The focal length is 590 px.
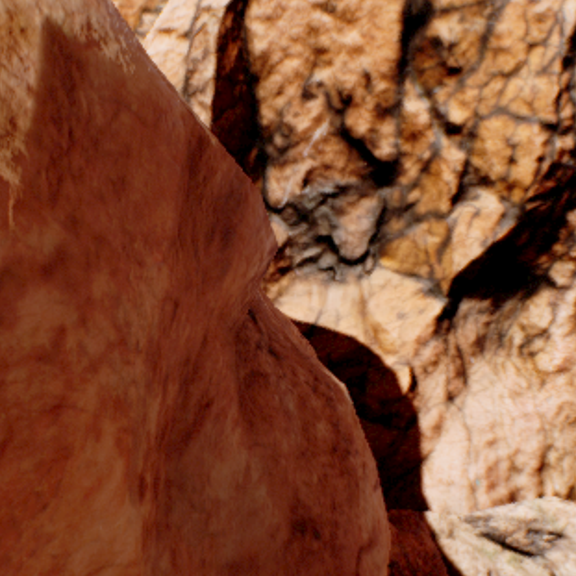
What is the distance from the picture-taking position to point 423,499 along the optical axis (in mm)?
18328

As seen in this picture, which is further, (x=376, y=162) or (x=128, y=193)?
(x=376, y=162)

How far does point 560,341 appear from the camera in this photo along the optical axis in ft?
68.4

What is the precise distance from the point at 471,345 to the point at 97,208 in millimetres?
20207

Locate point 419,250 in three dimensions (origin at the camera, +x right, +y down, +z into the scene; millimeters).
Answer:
(4244, -1051, 21121)

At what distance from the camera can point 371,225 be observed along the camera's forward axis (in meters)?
22.0

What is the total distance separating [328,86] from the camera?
20771 millimetres

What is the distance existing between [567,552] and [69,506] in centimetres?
1836

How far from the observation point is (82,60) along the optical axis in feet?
7.53

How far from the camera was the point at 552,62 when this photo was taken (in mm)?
18121

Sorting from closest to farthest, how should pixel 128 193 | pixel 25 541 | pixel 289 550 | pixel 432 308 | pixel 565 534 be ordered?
pixel 25 541, pixel 128 193, pixel 289 550, pixel 565 534, pixel 432 308

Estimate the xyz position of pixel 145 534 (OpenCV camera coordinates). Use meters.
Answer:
(-0.71, 1.22, 2.72)

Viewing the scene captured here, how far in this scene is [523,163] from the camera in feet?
62.2

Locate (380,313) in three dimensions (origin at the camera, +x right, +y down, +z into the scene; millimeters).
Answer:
(3035, 1051, 21063)

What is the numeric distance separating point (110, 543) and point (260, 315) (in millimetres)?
3662

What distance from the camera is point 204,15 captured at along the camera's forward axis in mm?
20566

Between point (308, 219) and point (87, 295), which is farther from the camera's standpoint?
point (308, 219)

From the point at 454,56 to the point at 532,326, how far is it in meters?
9.00

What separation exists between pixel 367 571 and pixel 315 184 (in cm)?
1769

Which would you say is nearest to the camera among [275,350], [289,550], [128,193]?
[128,193]

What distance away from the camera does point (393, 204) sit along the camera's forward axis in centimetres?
2139

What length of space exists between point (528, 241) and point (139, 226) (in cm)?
1964

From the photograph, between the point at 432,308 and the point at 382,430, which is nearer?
the point at 382,430
